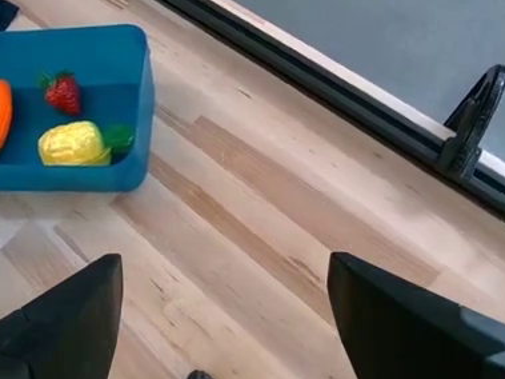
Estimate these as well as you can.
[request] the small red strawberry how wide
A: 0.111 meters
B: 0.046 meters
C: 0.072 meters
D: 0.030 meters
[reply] D
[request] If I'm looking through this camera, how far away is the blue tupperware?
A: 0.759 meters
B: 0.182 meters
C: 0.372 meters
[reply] C
